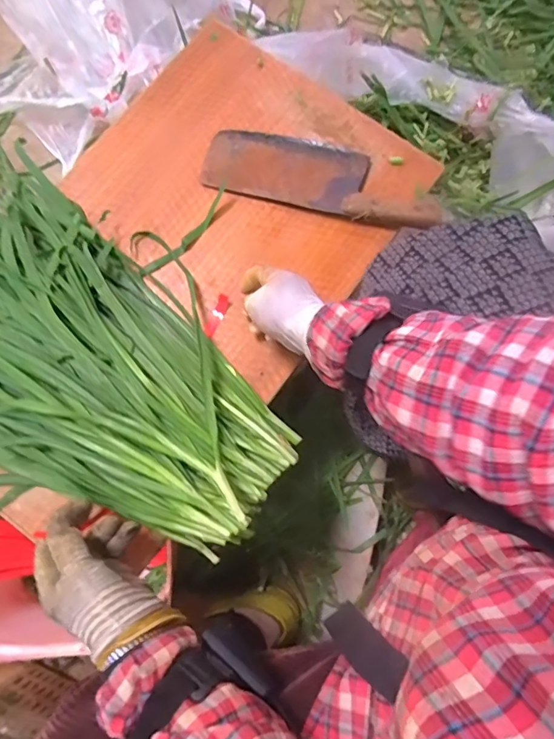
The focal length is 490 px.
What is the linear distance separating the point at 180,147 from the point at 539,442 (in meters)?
0.514

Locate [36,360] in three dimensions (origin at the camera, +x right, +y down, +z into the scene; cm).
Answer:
(-23.1, -0.9, 46.6)

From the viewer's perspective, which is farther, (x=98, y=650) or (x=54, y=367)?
(x=54, y=367)

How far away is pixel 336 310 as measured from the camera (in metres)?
0.399

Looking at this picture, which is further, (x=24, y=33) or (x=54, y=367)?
(x=24, y=33)

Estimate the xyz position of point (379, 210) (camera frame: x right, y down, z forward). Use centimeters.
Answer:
(11.7, -18.1, 55.1)

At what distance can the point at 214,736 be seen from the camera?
0.298m

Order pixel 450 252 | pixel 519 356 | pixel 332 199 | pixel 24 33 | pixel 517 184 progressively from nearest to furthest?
pixel 519 356
pixel 450 252
pixel 332 199
pixel 517 184
pixel 24 33

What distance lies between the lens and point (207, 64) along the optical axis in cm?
61.0

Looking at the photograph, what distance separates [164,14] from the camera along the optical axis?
90.8 cm

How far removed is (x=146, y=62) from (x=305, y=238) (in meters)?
0.587

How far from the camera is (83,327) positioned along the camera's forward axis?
46.7 centimetres

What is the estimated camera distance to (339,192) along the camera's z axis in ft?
1.859

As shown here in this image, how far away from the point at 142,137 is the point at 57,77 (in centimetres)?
53.4

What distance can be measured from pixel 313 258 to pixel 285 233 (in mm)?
44

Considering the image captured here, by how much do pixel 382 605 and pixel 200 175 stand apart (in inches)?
19.49

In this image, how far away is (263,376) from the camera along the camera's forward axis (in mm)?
531

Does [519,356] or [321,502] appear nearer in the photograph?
[519,356]

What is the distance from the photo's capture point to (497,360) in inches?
12.19

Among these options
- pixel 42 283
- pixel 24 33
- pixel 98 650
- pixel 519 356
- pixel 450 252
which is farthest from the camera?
pixel 24 33

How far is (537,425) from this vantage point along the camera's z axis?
276 millimetres

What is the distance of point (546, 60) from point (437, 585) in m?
1.088

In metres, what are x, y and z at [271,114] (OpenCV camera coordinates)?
(-0.007, -0.318, 0.605)
